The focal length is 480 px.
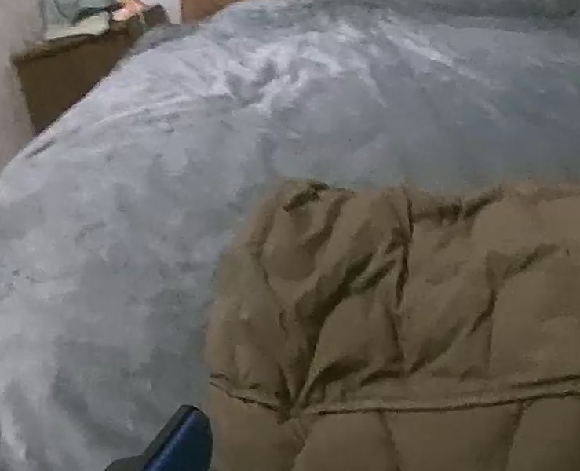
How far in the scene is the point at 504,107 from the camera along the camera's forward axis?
0.767m

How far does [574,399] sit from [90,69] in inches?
79.36

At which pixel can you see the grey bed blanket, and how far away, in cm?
(328, 110), 83.2 cm

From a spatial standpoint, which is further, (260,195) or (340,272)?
(260,195)

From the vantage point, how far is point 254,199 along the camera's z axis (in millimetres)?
613

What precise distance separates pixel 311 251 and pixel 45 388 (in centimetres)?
29.3

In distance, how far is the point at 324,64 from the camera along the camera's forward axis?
42.90 inches

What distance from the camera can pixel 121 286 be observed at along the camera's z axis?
511mm

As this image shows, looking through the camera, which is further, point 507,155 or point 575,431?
point 507,155

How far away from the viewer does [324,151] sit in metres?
0.697

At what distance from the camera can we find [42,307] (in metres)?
0.502

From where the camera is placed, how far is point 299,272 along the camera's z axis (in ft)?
1.036

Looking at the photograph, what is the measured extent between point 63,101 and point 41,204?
140.3 centimetres

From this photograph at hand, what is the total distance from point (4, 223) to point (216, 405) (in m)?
0.600

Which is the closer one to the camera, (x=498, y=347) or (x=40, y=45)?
(x=498, y=347)

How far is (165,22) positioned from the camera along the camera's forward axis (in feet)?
6.719

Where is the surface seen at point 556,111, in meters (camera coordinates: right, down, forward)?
(0.454, -0.231, 0.741)

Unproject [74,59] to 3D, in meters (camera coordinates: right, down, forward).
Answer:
(-0.925, -0.722, 1.780)
